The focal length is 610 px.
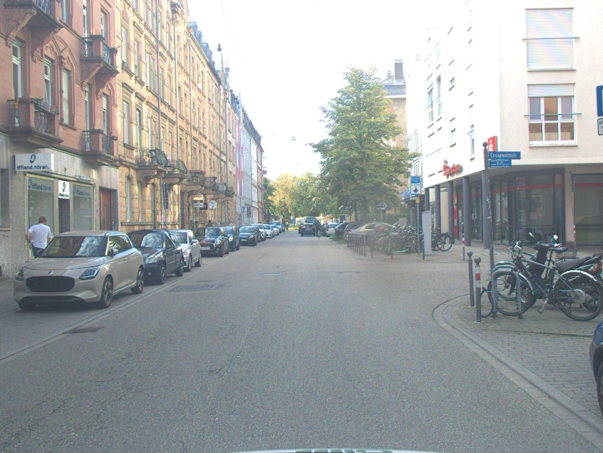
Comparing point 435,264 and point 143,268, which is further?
point 435,264

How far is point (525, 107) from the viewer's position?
2317 centimetres

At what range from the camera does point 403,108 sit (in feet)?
236

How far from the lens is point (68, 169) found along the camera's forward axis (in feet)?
73.7

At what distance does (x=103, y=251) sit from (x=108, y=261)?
2.29 m

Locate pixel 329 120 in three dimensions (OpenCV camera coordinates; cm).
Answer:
(212, -757, 4578)

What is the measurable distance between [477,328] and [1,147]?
12957 millimetres

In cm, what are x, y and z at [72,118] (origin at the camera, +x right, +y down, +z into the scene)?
(-873, -391, 2337)

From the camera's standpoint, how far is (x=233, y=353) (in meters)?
7.32

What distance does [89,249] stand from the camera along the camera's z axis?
14726 millimetres

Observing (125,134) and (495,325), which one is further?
(125,134)

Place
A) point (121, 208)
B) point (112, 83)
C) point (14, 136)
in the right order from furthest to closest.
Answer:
point (121, 208) → point (112, 83) → point (14, 136)

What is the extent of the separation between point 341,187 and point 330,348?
3874 centimetres

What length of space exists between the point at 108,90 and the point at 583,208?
21.5m

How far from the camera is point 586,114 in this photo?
76.0ft

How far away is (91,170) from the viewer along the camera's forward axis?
81.1 feet

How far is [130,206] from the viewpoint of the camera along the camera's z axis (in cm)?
3114

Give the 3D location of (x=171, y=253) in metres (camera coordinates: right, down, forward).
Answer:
(-3.77, 0.74, 17.73)

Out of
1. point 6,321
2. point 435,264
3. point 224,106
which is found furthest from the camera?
point 224,106

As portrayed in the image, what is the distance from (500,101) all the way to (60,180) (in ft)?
54.1

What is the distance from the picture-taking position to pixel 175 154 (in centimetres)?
4149

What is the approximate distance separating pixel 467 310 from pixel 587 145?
1586 centimetres

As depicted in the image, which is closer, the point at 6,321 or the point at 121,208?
the point at 6,321
